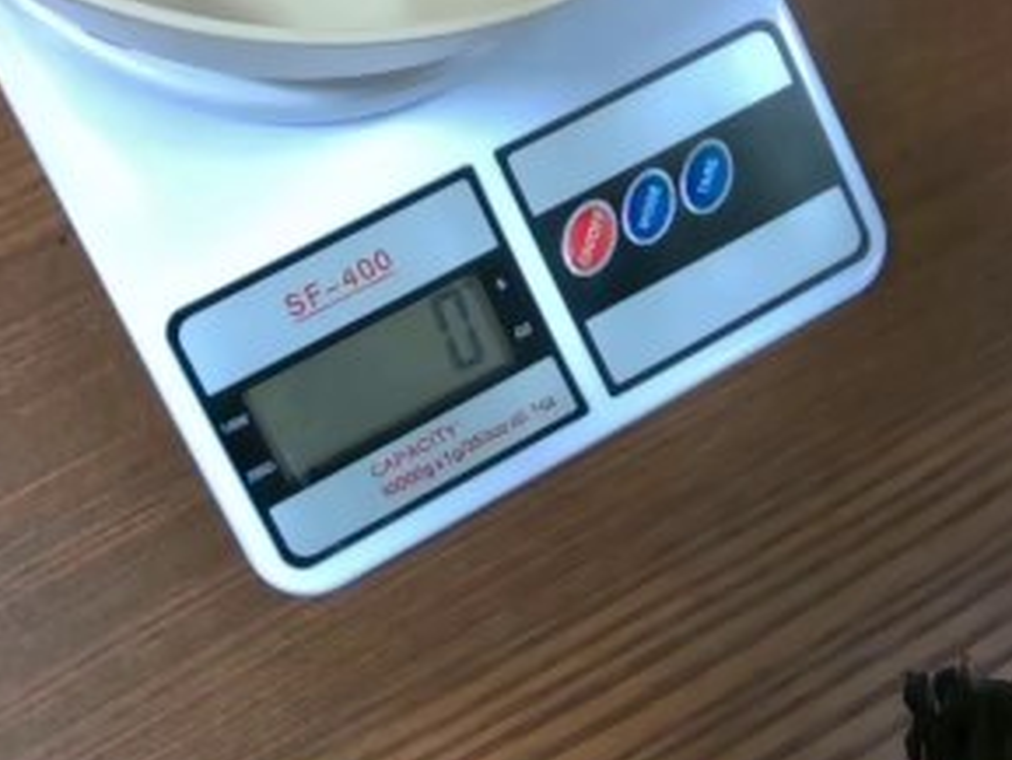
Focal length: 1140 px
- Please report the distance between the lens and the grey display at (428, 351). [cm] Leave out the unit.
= 22.5
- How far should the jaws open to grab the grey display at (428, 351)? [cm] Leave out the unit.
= 1.9
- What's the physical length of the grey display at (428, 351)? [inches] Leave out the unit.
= 2.0
